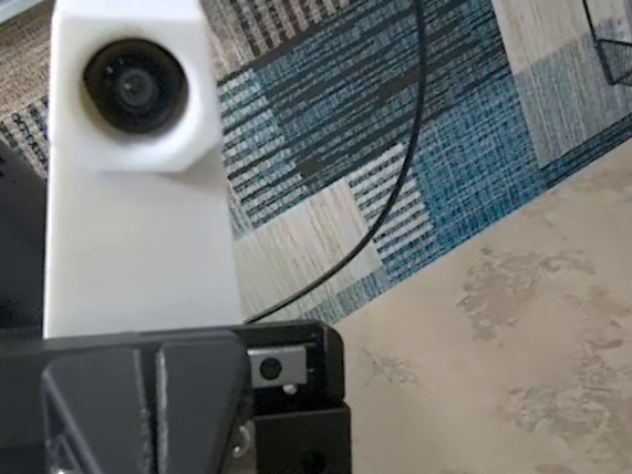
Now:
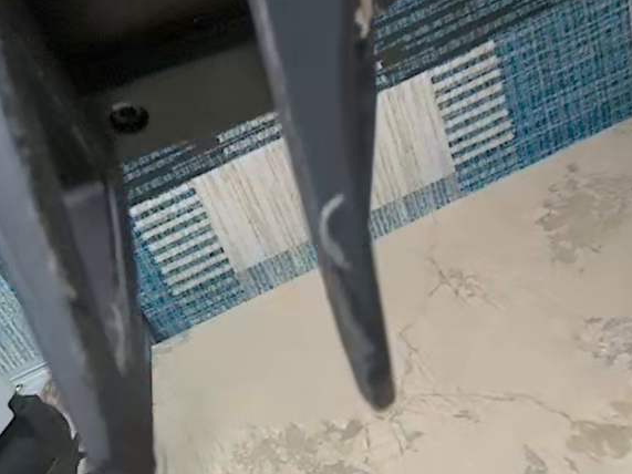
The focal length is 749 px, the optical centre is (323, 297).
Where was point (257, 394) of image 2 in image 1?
out of view
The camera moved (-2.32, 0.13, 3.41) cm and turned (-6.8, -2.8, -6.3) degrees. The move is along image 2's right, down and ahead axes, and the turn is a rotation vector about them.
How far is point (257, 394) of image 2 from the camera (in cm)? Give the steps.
Same point in image 1: out of view, so can't triangulate
Estimated depth ≈ 61.6 cm
